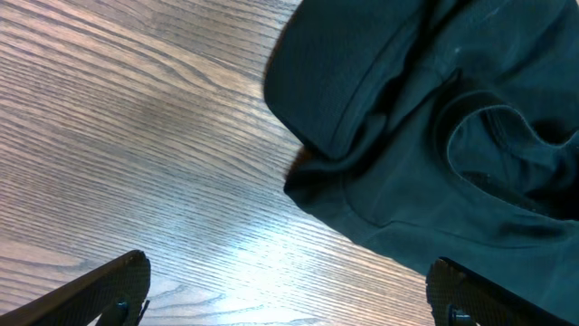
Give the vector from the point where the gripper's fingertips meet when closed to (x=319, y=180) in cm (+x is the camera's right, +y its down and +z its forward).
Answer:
(2.1, -2.2, 10.4)

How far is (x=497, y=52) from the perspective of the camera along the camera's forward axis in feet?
0.589

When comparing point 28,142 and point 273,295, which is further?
point 273,295

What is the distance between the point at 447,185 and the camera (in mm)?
199

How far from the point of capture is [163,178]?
19.7 cm

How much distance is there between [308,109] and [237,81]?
0.048 metres

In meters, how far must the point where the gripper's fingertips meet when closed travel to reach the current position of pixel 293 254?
0.132

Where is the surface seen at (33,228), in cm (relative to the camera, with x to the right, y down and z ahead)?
(-17.7, 4.5, 20.0)

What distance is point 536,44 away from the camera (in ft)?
0.596

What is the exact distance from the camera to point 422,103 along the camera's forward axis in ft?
0.609

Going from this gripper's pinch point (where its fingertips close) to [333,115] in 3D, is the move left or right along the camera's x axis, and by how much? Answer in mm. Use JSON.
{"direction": "right", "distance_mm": 28}

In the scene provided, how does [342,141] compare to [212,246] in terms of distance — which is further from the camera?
[212,246]

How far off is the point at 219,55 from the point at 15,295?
0.755 ft

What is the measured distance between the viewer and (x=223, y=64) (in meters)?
0.180

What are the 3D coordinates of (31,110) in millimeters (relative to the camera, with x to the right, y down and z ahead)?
(-159, -32, 178)

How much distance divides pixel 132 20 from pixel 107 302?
6.21 inches

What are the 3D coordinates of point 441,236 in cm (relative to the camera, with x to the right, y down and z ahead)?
(11.2, 5.4, 21.5)

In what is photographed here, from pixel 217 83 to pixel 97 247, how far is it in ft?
0.479

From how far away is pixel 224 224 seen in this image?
211mm

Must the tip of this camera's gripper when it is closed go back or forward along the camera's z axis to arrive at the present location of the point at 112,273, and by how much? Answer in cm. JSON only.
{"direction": "back", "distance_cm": 1.9}

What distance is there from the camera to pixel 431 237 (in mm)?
215

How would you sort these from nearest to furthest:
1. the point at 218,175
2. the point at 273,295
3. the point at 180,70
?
1. the point at 180,70
2. the point at 218,175
3. the point at 273,295

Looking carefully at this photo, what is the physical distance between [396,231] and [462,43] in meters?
0.130

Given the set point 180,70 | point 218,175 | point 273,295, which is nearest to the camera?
point 180,70

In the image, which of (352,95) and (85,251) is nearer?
(352,95)

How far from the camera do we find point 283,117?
0.191 metres

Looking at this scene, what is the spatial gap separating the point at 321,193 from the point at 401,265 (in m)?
0.096
